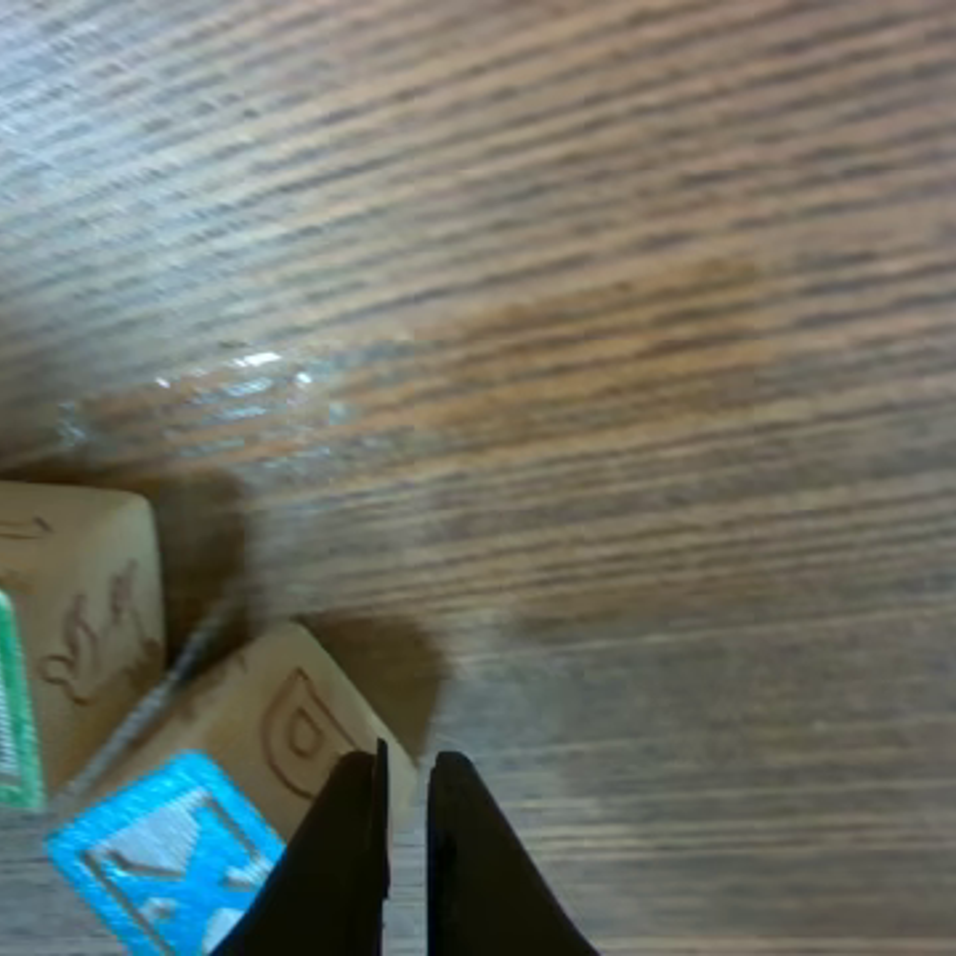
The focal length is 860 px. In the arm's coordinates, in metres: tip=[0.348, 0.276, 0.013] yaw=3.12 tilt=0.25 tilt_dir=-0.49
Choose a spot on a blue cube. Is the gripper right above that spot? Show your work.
Blue cube: at (173, 856)
Where the gripper would land: (445, 678)
Offset right in the image ≈ -0.026 m
Offset up in the image ≈ -0.010 m
Image right, in the arm's axes = (cos(yaw), sin(yaw)) = (cos(3.12), sin(3.12)) = (-1.000, 0.022)
Image up, in the arm's axes = (-sin(yaw), cos(yaw)) = (-0.022, -1.000)
Move = offset right · image right + offset up · image up = -0.026 · (-1.000, 0.022) + (-0.010) · (-0.022, -1.000) = (0.026, 0.009) m
Goal = tip + move = (0.348, 0.276) + (0.026, 0.009) = (0.374, 0.285) m
Length of the move = √(0.026² + 0.009²) = 0.028 m
Lined up (within 0.02 m)? 0.028 ≥ 0.02, so no
